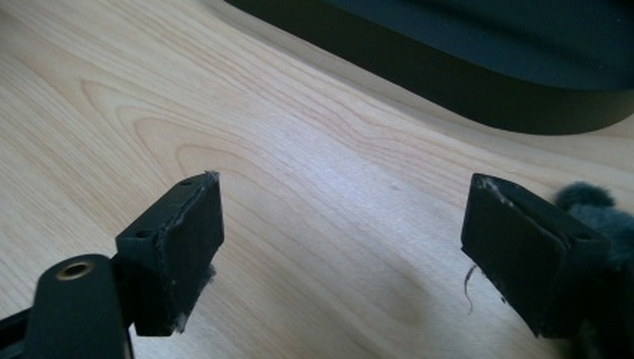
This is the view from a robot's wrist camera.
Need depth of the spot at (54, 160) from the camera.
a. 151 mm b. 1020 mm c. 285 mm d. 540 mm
a. 151 mm
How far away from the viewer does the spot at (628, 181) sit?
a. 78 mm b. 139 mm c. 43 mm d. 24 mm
b. 139 mm
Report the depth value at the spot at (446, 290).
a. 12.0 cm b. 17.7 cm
a. 12.0 cm
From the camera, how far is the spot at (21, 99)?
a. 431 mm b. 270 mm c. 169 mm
c. 169 mm
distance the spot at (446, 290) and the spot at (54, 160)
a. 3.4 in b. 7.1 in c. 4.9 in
b. 7.1 in
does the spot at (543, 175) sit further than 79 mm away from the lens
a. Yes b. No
a. Yes
